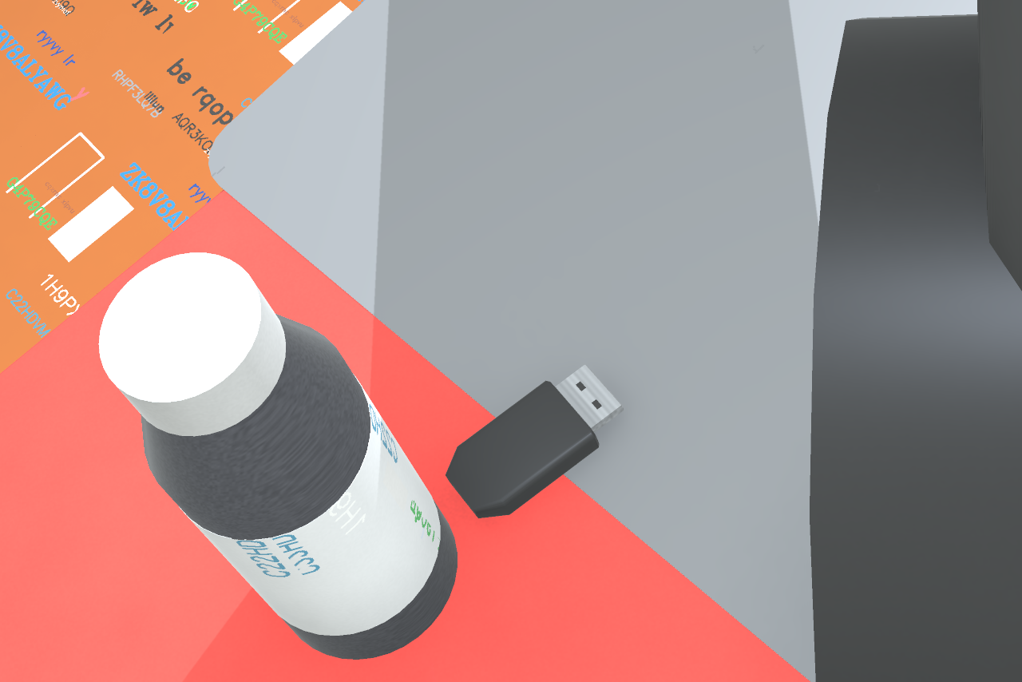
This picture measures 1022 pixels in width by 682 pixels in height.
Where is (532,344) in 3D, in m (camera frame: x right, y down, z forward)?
(0.005, 0.001, 0.441)

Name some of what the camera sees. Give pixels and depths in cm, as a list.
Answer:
- plug (532, 444): 42.0 cm

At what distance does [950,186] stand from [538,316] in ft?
0.778

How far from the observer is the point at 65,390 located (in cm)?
46.6

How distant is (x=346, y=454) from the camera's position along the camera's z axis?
0.352 m

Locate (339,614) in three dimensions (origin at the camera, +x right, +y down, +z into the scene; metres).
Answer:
(-0.035, 0.056, 0.390)

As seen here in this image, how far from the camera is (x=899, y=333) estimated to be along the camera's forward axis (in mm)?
206

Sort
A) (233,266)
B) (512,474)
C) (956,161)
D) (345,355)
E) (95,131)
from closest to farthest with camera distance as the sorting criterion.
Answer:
(956,161) → (233,266) → (512,474) → (345,355) → (95,131)

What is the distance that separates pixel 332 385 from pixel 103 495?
0.398 feet

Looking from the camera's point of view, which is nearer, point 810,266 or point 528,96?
point 810,266

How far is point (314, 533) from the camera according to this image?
0.359m

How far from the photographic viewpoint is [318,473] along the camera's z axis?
0.347 m

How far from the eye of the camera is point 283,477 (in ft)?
1.128

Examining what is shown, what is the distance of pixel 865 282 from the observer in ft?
0.683

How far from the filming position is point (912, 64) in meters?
0.227

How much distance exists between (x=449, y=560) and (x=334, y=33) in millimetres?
162

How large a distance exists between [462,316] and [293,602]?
0.307ft

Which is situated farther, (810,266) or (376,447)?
(810,266)
